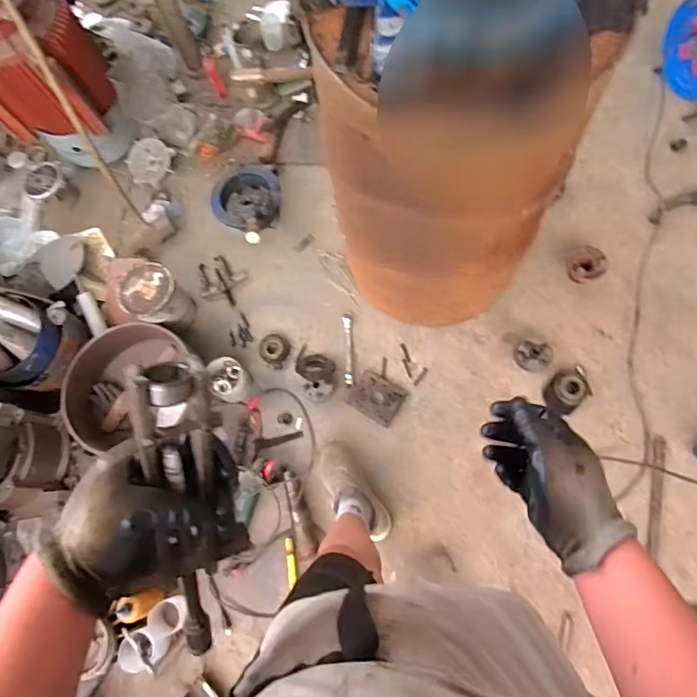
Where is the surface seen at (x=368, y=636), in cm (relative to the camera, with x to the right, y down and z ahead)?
(1.6, 22.7, 39.1)

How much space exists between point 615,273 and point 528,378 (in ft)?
1.703

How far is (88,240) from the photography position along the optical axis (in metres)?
1.820

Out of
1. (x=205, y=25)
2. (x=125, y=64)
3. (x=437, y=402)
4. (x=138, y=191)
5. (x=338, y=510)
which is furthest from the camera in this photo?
(x=205, y=25)

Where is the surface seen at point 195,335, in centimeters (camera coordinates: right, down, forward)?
(-54.8, -4.5, 177.3)

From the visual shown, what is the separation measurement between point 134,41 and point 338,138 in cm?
138.4

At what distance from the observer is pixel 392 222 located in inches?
46.47

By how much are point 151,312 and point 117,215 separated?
569mm

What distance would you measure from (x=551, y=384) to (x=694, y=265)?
700 millimetres

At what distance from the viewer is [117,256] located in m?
1.867

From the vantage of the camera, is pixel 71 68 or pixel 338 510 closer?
pixel 338 510

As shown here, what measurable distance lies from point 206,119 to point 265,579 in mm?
1633

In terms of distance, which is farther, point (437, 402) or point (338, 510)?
point (437, 402)

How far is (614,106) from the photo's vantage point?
6.302 feet

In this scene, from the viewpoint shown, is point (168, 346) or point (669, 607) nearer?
point (669, 607)

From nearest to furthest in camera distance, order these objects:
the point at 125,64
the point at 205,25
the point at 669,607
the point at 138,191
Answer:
the point at 669,607
the point at 125,64
the point at 138,191
the point at 205,25

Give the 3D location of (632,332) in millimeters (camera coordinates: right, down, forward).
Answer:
(921, -53, 1607)

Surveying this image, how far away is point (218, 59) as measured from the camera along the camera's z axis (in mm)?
2072

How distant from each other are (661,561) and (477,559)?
51.1cm

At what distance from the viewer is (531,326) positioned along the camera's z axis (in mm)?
1650

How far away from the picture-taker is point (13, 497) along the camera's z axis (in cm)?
145.7

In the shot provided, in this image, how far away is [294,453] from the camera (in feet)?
5.200

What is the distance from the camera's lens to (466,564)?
4.691 ft
